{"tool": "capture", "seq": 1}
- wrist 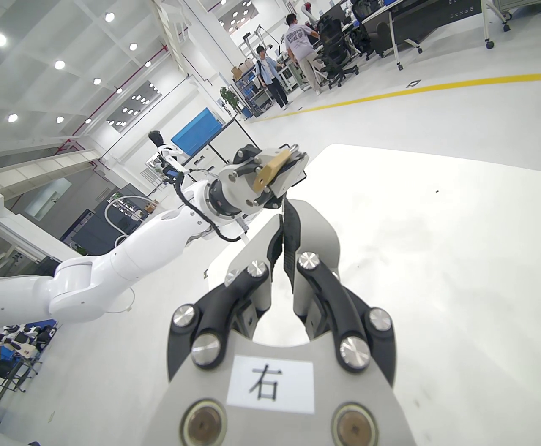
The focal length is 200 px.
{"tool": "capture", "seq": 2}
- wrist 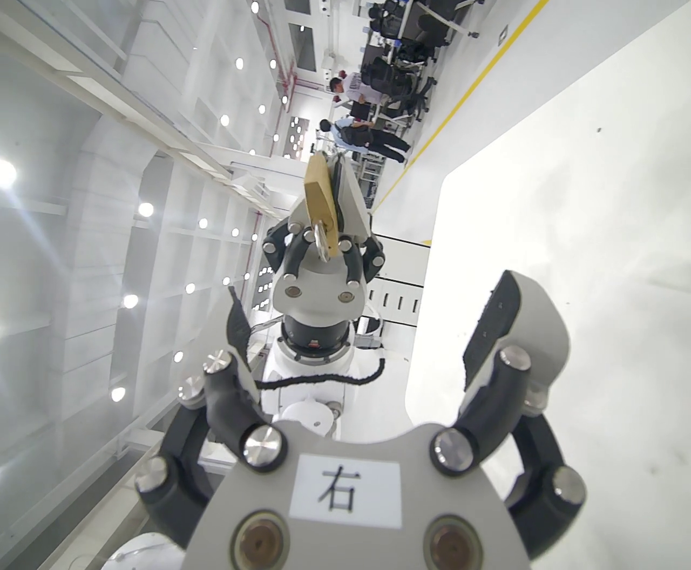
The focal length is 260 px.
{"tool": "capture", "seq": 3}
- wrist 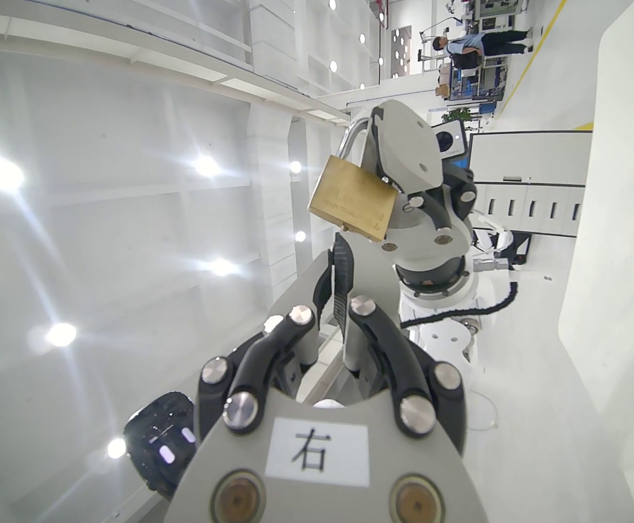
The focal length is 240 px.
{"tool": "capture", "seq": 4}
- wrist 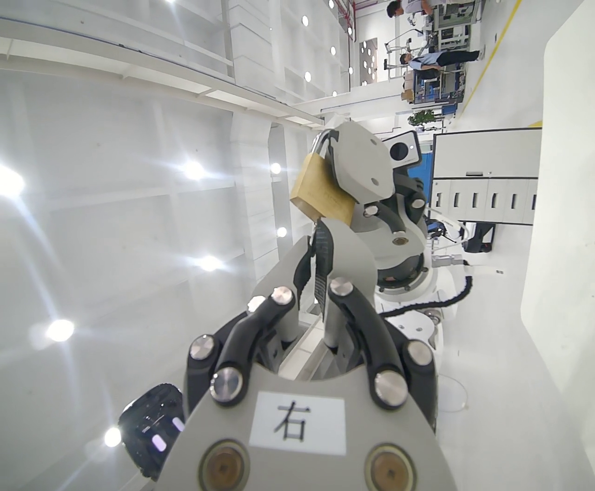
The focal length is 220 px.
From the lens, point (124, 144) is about 9.1 ft away.
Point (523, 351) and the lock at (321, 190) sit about 8.3 ft from each other.
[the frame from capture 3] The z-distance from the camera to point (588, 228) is 1.4 ft.
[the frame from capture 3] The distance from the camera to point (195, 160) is 10.3 ft.
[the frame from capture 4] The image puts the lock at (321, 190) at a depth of 0.5 ft.
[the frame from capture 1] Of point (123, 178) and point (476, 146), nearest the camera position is point (476, 146).
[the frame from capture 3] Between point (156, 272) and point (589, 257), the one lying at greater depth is point (156, 272).
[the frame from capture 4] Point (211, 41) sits 12.0 ft from the camera.
